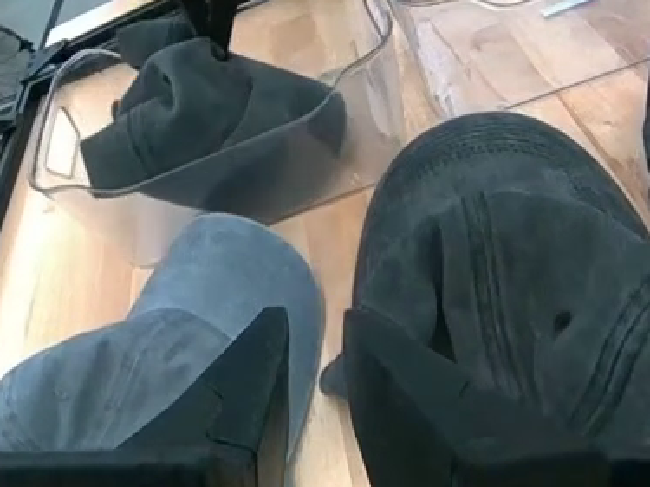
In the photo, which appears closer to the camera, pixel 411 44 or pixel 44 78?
pixel 411 44

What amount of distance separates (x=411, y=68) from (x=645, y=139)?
7.49 inches

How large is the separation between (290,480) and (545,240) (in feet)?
0.568

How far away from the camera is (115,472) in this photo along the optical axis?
1.34 inches

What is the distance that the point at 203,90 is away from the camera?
0.324 meters

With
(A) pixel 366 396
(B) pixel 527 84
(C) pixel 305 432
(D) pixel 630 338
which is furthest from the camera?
(B) pixel 527 84

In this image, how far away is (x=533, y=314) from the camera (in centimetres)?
26.6

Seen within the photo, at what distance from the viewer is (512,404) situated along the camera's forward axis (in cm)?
7.1

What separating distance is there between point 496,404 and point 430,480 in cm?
1.2

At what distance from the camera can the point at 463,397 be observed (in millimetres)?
72

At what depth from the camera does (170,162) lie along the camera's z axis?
0.336 m

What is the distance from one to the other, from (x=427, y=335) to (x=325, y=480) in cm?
9.0

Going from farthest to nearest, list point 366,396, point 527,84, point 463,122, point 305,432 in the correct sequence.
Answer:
point 527,84 > point 463,122 > point 305,432 > point 366,396

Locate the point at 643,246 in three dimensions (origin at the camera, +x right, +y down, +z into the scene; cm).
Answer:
(13.1, 0.1, 24.9)

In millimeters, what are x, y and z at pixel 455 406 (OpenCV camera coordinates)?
(15, 19, 69)

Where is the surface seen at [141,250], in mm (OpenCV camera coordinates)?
(-135, 5, 398)

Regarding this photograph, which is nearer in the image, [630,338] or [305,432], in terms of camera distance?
[630,338]

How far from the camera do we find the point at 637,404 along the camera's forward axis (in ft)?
0.767

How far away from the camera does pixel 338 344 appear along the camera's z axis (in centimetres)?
33.3

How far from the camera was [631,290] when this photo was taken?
23.6cm

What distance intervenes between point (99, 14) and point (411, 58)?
0.487 meters

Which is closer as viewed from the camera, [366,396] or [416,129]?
[366,396]

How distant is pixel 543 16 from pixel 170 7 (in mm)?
412
